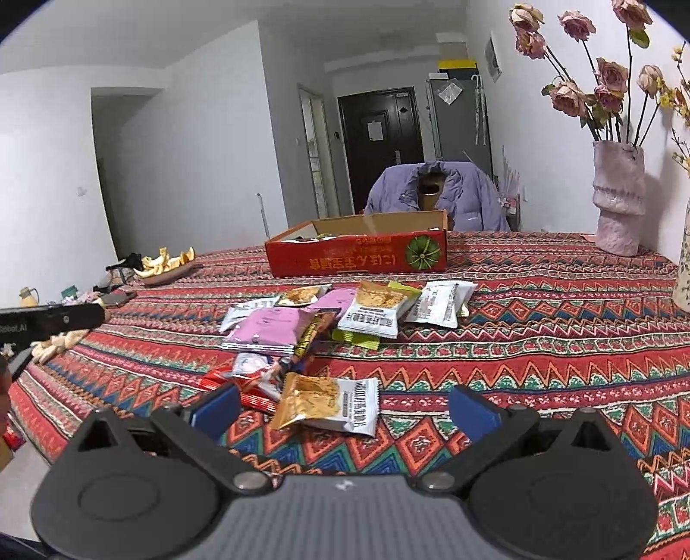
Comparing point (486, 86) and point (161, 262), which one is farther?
point (486, 86)

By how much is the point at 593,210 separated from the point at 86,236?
3.423 metres

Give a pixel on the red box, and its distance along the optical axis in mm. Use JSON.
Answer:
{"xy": [358, 254], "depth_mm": 537}

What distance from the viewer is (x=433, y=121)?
262.1 centimetres

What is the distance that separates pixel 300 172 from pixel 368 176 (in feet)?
5.837

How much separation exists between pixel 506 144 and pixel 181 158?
3222 mm

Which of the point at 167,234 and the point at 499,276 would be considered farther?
the point at 167,234

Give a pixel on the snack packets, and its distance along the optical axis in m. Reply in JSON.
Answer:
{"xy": [349, 317], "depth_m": 0.342}

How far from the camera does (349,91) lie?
13.479ft

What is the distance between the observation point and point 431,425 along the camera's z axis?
0.223m

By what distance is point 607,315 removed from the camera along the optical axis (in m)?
0.302

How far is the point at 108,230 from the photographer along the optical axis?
2.332 m

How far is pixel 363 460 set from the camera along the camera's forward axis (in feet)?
0.670

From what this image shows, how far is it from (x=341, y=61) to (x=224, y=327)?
4.956 m

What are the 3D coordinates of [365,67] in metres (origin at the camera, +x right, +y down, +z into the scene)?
(0.288, -3.695, 3.824)

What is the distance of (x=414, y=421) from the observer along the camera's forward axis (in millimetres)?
230

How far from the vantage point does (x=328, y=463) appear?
205 mm

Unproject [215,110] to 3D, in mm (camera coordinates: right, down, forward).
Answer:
(-1344, -2051, 2615)

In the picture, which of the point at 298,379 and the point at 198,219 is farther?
the point at 198,219

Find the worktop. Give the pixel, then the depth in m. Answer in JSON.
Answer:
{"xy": [539, 344], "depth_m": 0.281}
